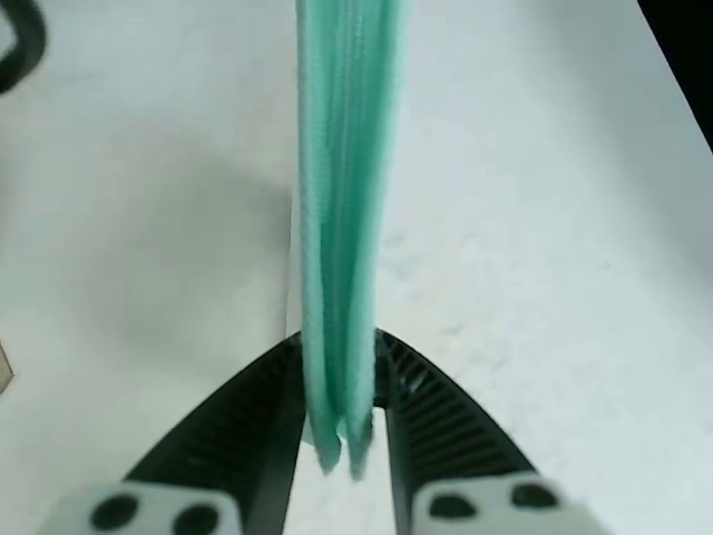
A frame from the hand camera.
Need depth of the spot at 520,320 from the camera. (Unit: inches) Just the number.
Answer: 12.8
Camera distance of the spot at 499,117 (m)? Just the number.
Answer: 0.328
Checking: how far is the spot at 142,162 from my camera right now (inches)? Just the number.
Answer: 10.7
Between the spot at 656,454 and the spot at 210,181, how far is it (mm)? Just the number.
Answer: 342
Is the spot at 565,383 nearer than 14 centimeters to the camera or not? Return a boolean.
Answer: false
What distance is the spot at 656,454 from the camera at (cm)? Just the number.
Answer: 34.4
